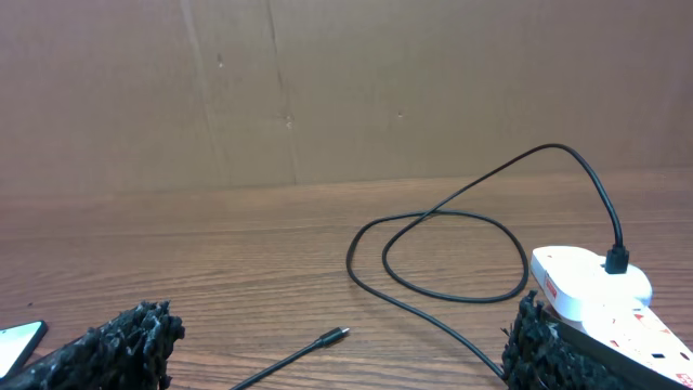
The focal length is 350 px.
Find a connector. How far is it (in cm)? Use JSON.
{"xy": [617, 255], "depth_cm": 28.0}
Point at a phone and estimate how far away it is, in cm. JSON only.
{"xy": [20, 337], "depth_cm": 35.3}
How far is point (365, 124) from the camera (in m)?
0.604
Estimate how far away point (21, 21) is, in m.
0.592
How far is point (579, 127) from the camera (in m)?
0.570
